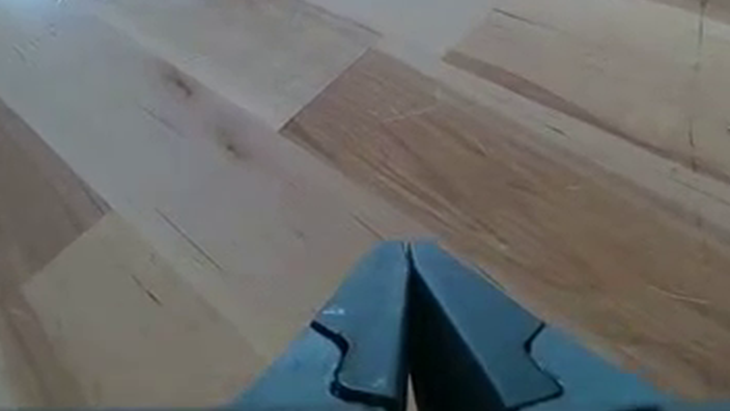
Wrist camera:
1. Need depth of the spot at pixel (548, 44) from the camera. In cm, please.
17.6
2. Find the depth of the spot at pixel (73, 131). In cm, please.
20.1
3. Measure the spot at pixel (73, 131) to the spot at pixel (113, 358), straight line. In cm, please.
8.3
